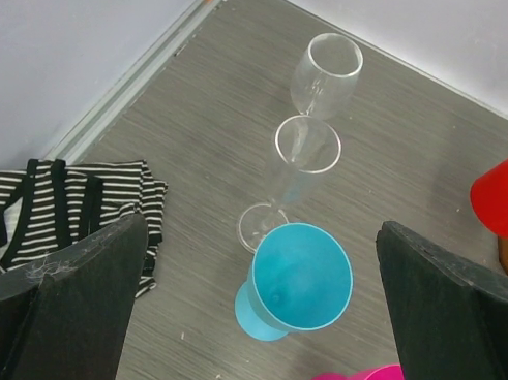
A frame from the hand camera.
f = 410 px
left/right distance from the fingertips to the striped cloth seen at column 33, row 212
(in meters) left by 0.26 meters
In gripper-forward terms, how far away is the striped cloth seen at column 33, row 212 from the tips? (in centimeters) 18 centimeters
